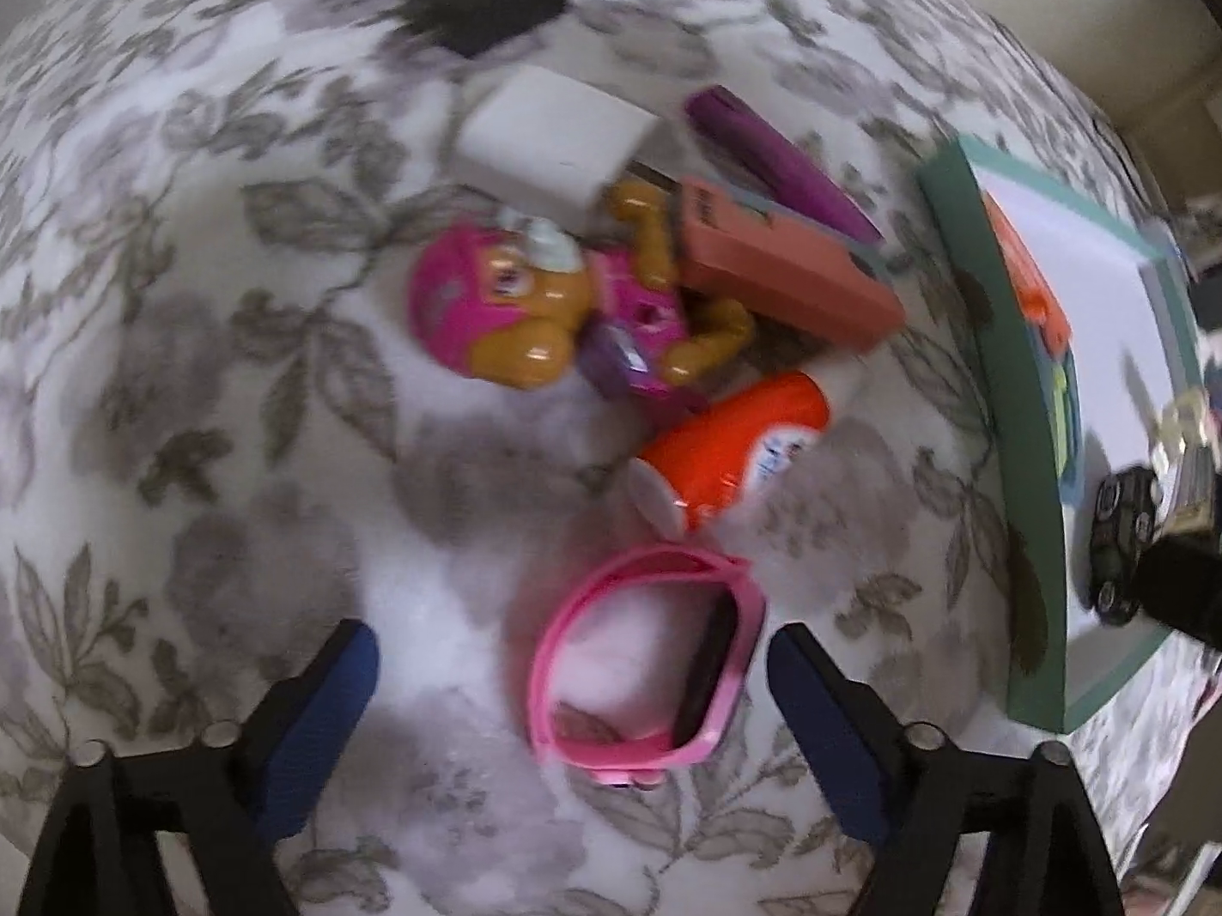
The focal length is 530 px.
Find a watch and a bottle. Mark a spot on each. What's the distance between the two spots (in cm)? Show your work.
Watch: at (636, 661), depth ≈ 12.7 cm
Bottle: at (732, 447), depth ≈ 11.2 cm
Gap in the image plane ≈ 5.6 cm
Depth gap = 12.7 − 11.2 = 1.5 cm
Distance = √(gap in the image plane² + depth gap²) = √(5.6² + 1.5²) = 5.8 cm
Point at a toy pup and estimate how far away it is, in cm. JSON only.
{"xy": [544, 310], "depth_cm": 10.5}
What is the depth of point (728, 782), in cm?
12.5
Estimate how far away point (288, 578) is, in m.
0.120
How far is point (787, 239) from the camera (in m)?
0.118
